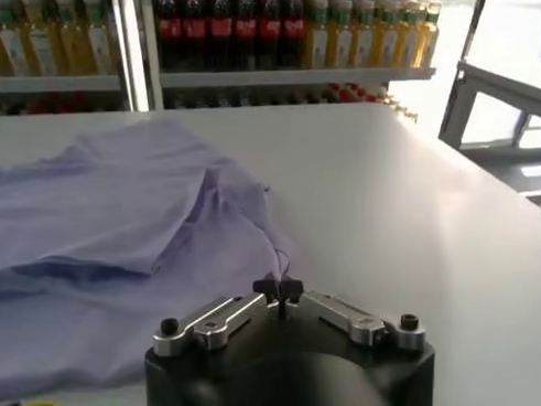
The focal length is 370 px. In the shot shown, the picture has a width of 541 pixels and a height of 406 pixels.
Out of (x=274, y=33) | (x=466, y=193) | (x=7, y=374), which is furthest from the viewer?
(x=274, y=33)

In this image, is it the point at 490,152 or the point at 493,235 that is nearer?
the point at 493,235

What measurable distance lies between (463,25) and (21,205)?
1960 mm

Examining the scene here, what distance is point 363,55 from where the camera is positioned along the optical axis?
1.14m

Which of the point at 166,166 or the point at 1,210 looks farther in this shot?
the point at 166,166

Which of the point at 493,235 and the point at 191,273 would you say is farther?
the point at 493,235

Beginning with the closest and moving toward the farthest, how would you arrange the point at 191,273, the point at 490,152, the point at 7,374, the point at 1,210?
1. the point at 7,374
2. the point at 191,273
3. the point at 1,210
4. the point at 490,152

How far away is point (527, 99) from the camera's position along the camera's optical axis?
33.10 inches

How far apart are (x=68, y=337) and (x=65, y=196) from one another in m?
0.18

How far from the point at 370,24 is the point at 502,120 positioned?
1623 millimetres

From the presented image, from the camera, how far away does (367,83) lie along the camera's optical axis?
1.39 metres

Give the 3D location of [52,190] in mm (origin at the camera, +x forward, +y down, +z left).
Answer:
(383, -13, 231)

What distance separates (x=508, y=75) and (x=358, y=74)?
40.5 cm

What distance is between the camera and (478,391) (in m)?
0.22

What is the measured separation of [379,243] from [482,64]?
92.8 cm

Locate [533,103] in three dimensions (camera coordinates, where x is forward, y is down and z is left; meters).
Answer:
(0.822, -0.224, -0.593)

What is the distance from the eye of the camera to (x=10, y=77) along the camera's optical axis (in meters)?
0.97

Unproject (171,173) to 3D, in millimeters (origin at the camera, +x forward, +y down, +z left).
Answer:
(415, -33, 113)

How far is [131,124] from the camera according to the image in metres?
0.55

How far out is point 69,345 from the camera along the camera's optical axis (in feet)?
0.75

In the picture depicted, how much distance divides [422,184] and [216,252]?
264 millimetres

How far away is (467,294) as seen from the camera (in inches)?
11.26

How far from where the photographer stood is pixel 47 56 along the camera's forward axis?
976 mm
